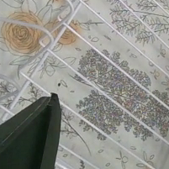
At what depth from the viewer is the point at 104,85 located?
0.368 metres

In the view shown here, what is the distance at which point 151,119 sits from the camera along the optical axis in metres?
0.391

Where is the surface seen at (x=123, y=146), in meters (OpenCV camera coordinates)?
(0.040, 0.063, 0.371)

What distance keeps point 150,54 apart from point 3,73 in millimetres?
163

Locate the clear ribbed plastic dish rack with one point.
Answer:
(134, 18)

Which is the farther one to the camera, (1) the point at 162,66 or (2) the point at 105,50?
(1) the point at 162,66

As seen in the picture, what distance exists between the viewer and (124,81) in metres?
0.380

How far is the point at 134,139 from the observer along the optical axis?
1.242ft

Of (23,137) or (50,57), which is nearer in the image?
(23,137)

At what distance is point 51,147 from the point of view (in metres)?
0.138

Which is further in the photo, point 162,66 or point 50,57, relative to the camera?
point 162,66

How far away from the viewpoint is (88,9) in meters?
0.368

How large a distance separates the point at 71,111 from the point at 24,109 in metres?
0.223

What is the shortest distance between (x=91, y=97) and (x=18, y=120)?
245 millimetres

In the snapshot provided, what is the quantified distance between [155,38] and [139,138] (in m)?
0.114

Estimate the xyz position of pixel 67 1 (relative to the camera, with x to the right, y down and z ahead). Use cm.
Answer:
(-1.6, -8.2, 35.4)

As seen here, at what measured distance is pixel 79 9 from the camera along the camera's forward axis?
14.32 inches

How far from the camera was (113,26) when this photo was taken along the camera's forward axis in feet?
1.245
